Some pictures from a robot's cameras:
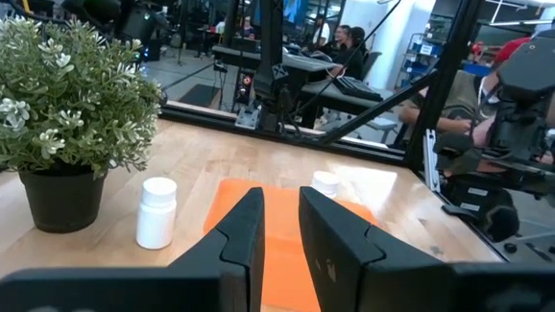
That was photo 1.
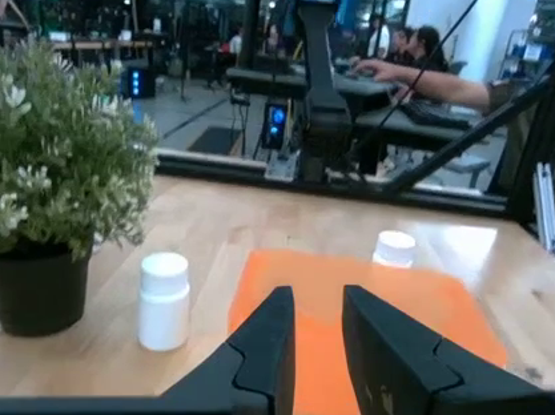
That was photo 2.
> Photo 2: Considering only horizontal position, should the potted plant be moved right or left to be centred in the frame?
right
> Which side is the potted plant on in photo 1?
left
